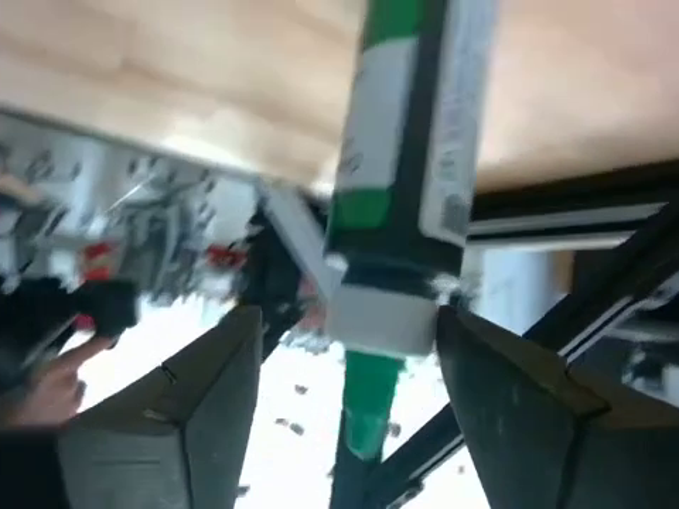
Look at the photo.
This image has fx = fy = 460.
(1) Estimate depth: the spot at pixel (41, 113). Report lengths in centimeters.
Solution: 25.1 cm
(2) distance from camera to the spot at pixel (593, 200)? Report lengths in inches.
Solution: 9.5 in
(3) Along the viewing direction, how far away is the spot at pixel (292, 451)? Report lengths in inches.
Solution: 90.8 in
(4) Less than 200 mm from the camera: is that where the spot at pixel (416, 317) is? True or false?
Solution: true
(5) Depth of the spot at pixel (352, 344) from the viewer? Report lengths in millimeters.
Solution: 100 mm
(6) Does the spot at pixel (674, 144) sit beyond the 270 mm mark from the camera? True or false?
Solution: false
